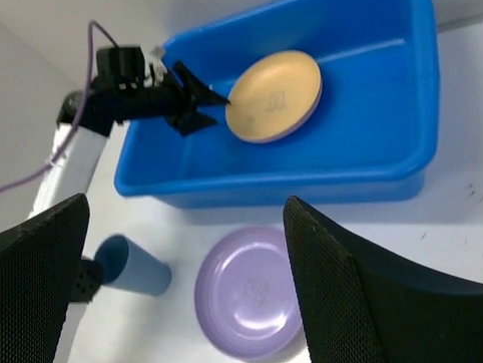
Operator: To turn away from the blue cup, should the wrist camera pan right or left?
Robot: Right.
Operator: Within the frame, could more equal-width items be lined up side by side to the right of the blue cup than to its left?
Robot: Yes.
